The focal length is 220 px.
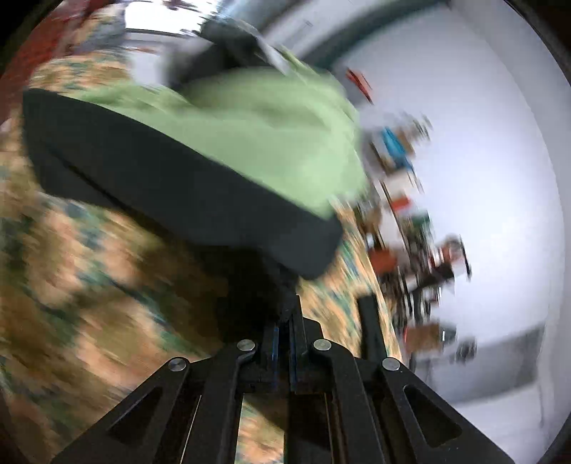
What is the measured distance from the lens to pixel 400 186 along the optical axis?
1.734m

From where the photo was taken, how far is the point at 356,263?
0.993 feet

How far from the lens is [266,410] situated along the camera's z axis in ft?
0.437

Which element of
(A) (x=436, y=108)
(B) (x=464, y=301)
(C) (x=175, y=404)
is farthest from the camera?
(B) (x=464, y=301)

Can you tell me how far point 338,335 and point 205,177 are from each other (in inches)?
8.14

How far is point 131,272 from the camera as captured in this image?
0.110 meters

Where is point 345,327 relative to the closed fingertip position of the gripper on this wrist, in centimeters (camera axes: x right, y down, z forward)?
(7.5, 6.2, 10.7)

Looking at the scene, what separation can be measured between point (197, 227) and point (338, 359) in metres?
0.088

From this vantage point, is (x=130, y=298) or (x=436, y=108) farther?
(x=436, y=108)

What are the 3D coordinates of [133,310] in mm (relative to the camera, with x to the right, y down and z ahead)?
(-88, 39, 104)

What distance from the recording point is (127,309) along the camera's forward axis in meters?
0.102

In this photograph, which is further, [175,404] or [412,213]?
[412,213]

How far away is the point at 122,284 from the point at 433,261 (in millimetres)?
2105

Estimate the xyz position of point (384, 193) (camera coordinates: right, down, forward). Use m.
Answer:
(0.928, -0.465, 1.801)

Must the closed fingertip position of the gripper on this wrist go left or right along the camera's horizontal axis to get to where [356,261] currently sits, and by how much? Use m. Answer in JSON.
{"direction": "right", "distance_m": 0.107}

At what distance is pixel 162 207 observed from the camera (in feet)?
0.315

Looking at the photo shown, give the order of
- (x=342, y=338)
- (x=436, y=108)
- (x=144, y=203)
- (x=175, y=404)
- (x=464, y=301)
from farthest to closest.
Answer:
1. (x=464, y=301)
2. (x=436, y=108)
3. (x=342, y=338)
4. (x=144, y=203)
5. (x=175, y=404)

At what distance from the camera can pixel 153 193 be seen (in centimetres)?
9.2

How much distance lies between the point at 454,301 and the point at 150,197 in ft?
9.514

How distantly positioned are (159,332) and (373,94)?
96.93 inches

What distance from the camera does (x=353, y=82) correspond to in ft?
5.477

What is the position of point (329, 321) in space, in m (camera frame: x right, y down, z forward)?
(0.050, 0.081, 0.219)

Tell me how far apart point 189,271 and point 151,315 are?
40 mm

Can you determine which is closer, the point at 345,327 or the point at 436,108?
the point at 345,327

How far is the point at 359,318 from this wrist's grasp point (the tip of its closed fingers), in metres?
0.182

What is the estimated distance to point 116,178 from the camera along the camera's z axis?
0.271 feet

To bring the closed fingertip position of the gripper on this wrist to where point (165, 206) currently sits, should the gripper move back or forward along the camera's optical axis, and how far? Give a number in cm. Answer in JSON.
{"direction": "back", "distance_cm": 3.4}
